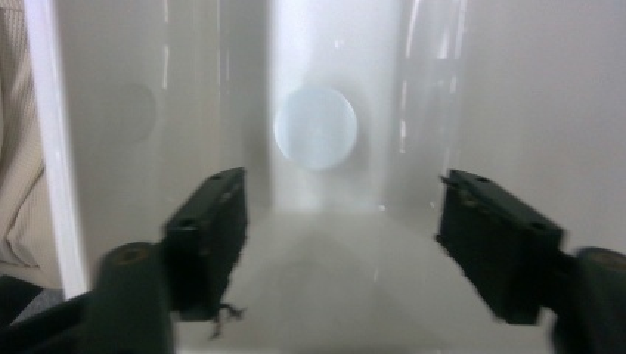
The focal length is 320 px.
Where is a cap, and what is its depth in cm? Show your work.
Position in the image: (315, 129)
Endpoints: (280, 107), (353, 147)
Span in pixels = √((353 - 280)² + (147 - 107)²) = 83 px
Real span ≈ 5.5 cm
Distance from the camera = focal length × real span / span in pixels = 320 × 5.5 / 83 = 21.2 cm
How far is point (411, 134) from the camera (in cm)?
21.5
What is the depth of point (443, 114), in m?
0.214
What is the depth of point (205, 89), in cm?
19.9
